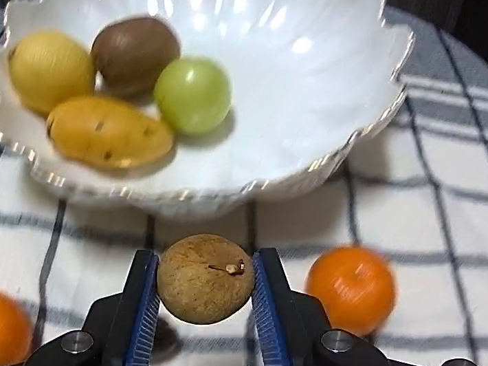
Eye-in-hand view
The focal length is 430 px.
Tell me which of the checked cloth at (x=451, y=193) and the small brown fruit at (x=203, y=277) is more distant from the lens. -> checked cloth
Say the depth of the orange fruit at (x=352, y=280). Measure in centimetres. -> 18.2
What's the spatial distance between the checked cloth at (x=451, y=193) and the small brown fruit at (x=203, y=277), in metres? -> 0.218
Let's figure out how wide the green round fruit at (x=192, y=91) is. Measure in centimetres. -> 4.7
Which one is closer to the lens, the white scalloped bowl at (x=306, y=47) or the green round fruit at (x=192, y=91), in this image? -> green round fruit
